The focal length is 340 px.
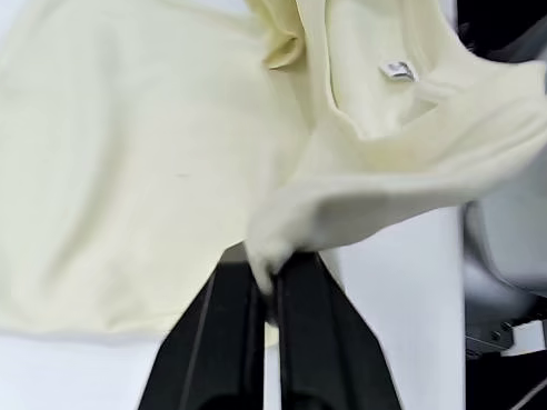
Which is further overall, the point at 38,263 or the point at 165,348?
the point at 38,263

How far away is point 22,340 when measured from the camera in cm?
19.3

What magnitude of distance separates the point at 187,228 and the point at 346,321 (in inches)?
7.87

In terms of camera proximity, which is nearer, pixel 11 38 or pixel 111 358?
pixel 111 358

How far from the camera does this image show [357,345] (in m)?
0.058

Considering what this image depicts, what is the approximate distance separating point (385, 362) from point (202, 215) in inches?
8.29

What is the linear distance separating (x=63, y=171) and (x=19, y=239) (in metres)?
0.055

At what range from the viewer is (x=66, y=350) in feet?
0.632

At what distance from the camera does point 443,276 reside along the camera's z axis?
0.250 m

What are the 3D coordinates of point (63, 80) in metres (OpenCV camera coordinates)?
(-0.169, -0.100, 0.298)

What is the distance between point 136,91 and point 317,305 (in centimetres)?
29.2

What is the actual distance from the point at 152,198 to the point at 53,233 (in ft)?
0.213

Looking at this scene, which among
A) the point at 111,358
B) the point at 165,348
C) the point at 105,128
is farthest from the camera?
the point at 105,128

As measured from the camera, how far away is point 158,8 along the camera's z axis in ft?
1.192

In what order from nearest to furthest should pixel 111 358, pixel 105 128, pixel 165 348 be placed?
pixel 165 348
pixel 111 358
pixel 105 128

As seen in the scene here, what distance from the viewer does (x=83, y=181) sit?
0.253m

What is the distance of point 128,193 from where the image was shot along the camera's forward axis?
254 mm

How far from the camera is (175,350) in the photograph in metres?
0.061

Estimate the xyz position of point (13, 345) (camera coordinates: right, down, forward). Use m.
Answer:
(-0.146, 0.079, 0.192)

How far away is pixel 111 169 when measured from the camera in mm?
261

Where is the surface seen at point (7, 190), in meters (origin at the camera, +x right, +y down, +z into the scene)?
(-0.178, -0.009, 0.241)

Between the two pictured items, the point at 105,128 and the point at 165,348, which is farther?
the point at 105,128

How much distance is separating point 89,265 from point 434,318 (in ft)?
0.782
